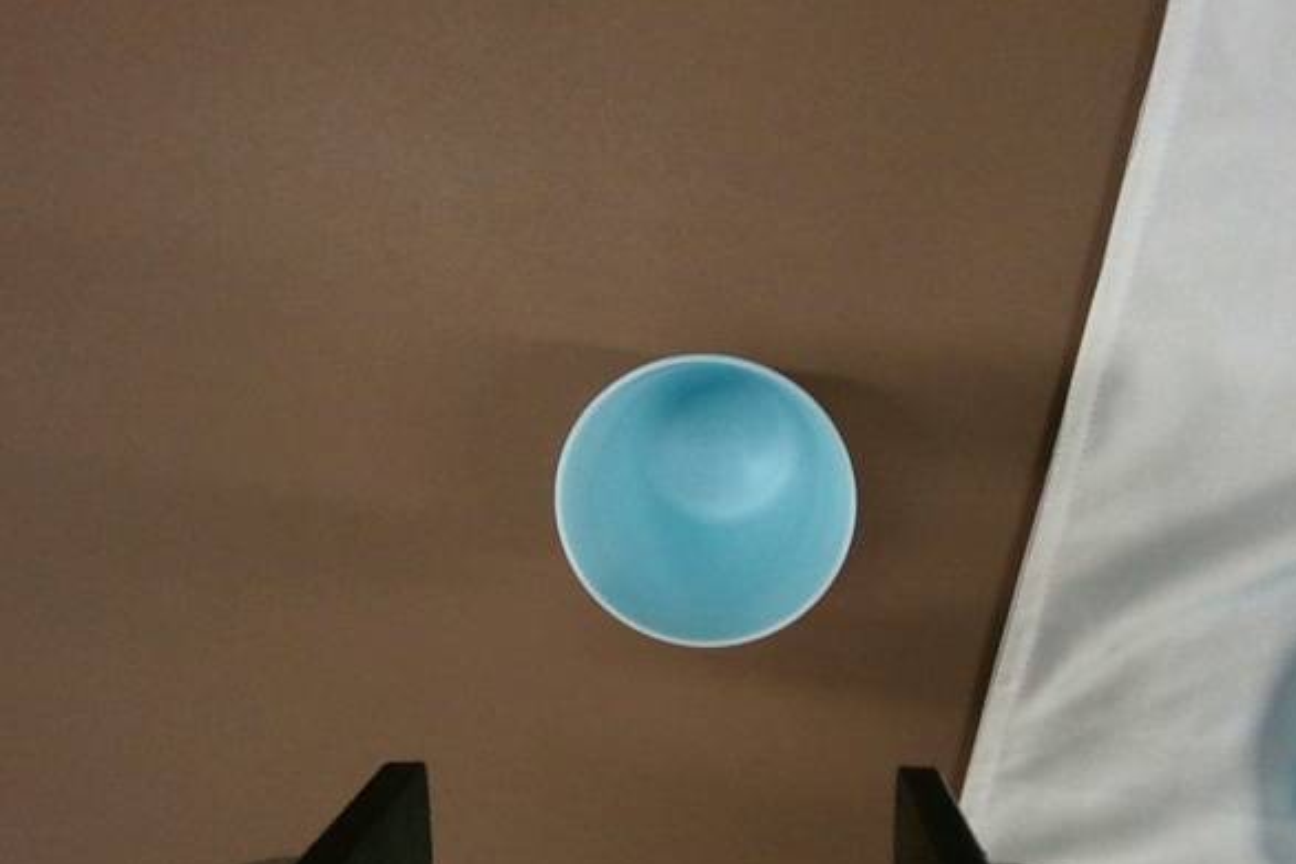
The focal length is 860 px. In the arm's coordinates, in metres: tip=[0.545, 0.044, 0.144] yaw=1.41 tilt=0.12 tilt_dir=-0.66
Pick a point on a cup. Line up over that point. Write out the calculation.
Cup: at (704, 478)
Spot straight below the gripper: (710, 588)
Gap right in the image: about -0.001 m
Gap up in the image: about 0.040 m
Image right, in the arm's axes = (cos(yaw), sin(yaw)) = (cos(1.41), sin(1.41)) = (0.160, 0.987)
Image up, in the arm's axes = (-sin(yaw), cos(yaw)) = (-0.987, 0.160)
Move = gap right * image right + gap up * image up = -0.001 * (0.160, 0.987) + 0.040 * (-0.987, 0.160) = (-0.040, 0.005) m
New position = tip + move = (0.545, 0.044) + (-0.040, 0.005) = (0.505, 0.049) m
Distance to move = sqrt((-0.040)^2 + 0.005^2) = 0.040 m
Lined up already (within 0.02 m)? 0.040 >= 0.02, so no
